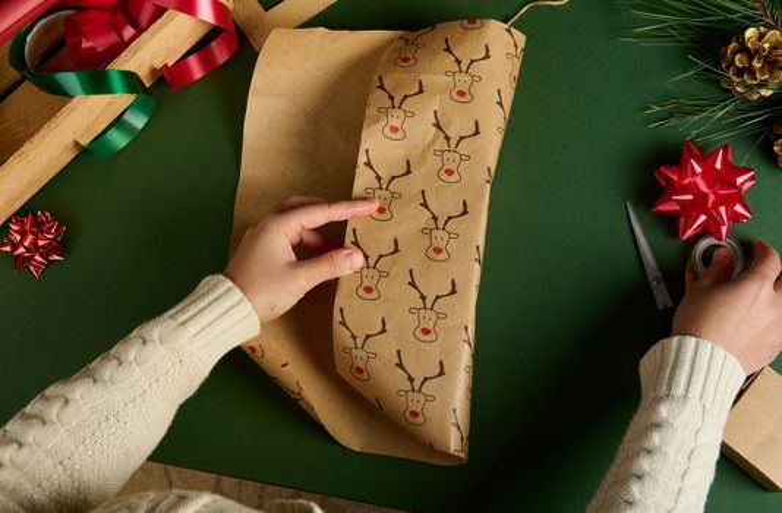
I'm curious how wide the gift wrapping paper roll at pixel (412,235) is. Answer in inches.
8.8 in
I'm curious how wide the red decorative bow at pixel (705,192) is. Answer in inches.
3.0 in
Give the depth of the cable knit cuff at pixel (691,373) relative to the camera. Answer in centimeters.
95.5 cm
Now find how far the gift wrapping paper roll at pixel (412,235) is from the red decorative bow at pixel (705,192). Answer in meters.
0.262 m
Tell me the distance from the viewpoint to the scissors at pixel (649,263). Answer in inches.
40.8 in
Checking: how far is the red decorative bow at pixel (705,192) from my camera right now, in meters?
1.010 m
